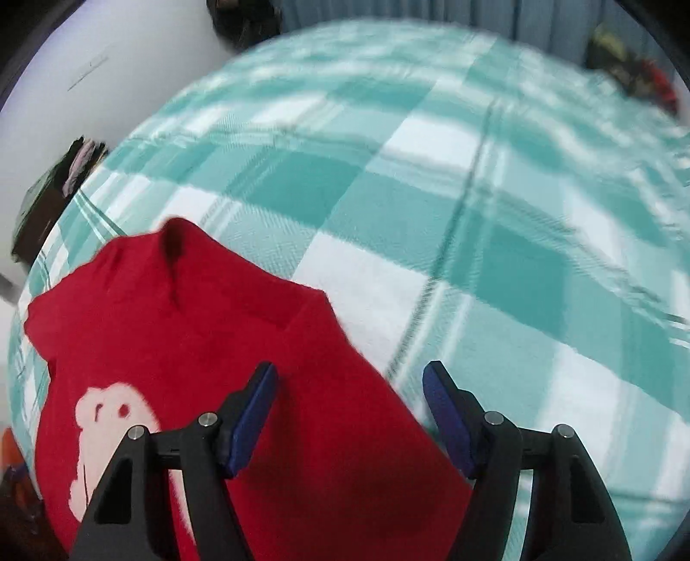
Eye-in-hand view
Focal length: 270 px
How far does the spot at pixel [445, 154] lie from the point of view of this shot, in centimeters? 19
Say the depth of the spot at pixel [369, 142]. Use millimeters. 205
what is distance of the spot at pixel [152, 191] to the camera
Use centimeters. 23
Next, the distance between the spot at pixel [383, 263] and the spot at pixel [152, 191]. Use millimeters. 278
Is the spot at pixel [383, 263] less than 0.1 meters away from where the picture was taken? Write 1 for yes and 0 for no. 0
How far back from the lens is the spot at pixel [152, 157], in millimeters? 281
